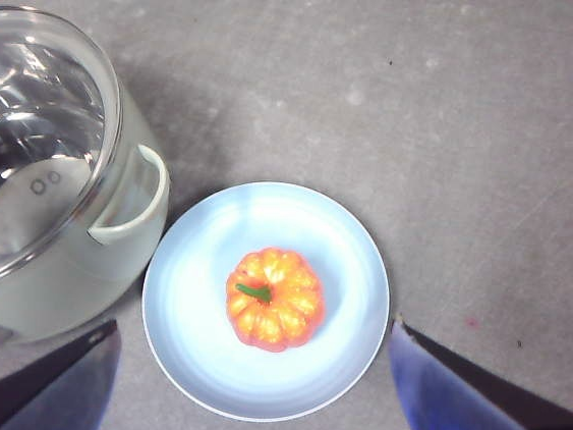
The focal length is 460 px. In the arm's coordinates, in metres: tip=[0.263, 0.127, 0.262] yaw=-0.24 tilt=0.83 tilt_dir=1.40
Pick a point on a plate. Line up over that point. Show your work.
Plate: pixel (239, 381)
Spot straight below the gripper: (274, 416)
Error right in the picture ≈ -0.028 m
Error up in the picture ≈ 0.028 m
Picture right, in the arm's axes = (cos(yaw), sin(yaw)) = (cos(-0.24), sin(-0.24)) = (0.971, -0.238)
Picture up, in the arm's axes = (-sin(yaw), cos(yaw)) = (0.238, 0.971)
Move = error right · picture right + error up · picture up = -0.028 · (0.971, -0.238) + 0.028 · (0.238, 0.971) = (-0.021, 0.034) m
Goal = tip + move = (0.263, 0.127) + (-0.021, 0.034) = (0.242, 0.161) m
Length of the move = √((-0.021)² + 0.034²) = 0.040 m
Lined up before the move (within 0.02 m)? 0.040 ≥ 0.02, so no
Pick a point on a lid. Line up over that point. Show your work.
Lid: pixel (21, 119)
Spot straight below the gripper: (274, 416)
Error right in the picture ≈ -0.227 m
Error up in the picture ≈ 0.248 m
Picture right, in the arm's axes = (cos(yaw), sin(yaw)) = (cos(-0.24), sin(-0.24)) = (0.971, -0.238)
Picture up, in the arm's axes = (-sin(yaw), cos(yaw)) = (0.238, 0.971)
Move = error right · picture right + error up · picture up = -0.227 · (0.971, -0.238) + 0.248 · (0.238, 0.971) = (-0.161, 0.295) m
Goal = tip + move = (0.263, 0.127) + (-0.161, 0.295) = (0.102, 0.422) m
Length of the move = √((-0.161)² + 0.295²) = 0.336 m
Lined up before the move (within 0.02 m)? 0.336 ≥ 0.02, so no
